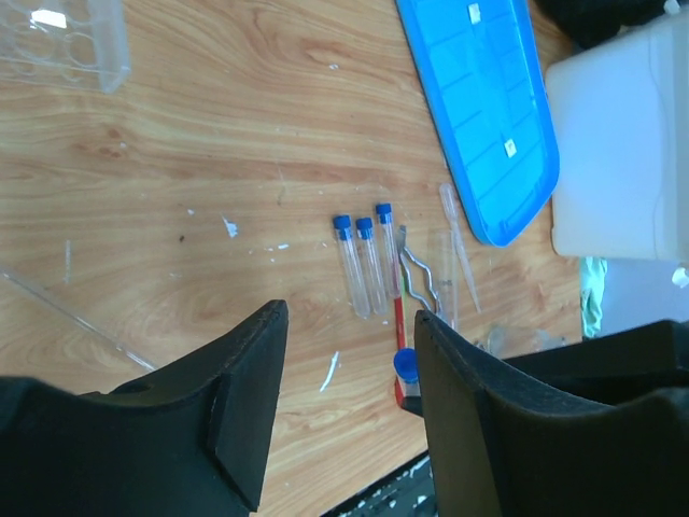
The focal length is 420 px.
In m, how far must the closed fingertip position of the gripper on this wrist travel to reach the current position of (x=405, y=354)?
0.05

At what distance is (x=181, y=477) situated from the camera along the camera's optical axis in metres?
0.06

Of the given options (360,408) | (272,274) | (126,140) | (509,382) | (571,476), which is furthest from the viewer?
(360,408)

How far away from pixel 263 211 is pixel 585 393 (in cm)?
21.8

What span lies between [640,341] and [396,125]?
0.28m

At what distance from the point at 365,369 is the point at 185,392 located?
300 millimetres

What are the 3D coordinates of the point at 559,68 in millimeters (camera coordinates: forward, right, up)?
(589, 295, 275)

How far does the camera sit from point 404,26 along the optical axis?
389mm

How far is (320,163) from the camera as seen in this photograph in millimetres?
326

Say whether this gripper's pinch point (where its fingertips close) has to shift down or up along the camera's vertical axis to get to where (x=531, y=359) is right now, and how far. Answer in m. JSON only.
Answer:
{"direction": "down", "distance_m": 0.027}

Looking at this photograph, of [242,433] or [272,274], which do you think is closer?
[242,433]

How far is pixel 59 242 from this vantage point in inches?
8.31

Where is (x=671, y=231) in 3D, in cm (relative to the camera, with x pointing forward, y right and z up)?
(49.8, 38.4, 3.8)

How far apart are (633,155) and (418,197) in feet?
1.04

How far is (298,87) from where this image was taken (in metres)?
0.31

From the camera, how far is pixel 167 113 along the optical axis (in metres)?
0.25

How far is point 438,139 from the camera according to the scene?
43.1 centimetres

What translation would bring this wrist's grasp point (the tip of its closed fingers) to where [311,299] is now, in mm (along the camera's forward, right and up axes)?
(171, -29, -10)

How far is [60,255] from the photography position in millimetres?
212

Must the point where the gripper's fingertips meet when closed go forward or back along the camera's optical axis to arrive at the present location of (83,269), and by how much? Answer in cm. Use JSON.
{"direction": "forward", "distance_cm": 6.9}

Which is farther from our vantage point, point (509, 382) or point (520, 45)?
point (520, 45)

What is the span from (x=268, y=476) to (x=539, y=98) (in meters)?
0.55

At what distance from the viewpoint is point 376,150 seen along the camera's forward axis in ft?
1.21

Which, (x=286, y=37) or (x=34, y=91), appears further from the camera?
(x=286, y=37)

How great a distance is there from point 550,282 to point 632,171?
0.18 metres

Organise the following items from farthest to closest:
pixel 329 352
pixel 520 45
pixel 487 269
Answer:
1. pixel 520 45
2. pixel 487 269
3. pixel 329 352

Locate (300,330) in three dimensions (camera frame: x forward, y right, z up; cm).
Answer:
(31.4, -3.7, -5.0)
